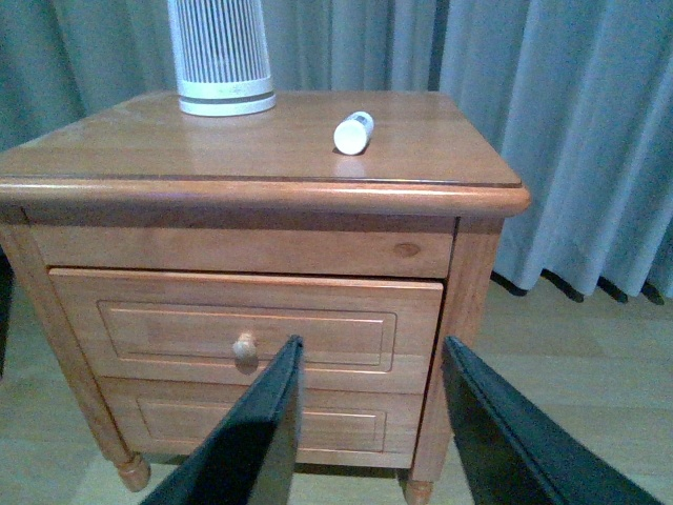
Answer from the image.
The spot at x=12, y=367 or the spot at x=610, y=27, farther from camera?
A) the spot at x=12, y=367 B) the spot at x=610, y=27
A) the spot at x=12, y=367
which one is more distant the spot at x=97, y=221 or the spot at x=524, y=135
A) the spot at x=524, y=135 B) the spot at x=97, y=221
A) the spot at x=524, y=135
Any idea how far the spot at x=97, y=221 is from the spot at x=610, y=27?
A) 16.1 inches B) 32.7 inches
B) 32.7 inches
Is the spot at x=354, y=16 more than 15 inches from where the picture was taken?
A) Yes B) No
A) Yes
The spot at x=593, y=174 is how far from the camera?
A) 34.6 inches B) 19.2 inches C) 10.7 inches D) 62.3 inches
A) 34.6 inches
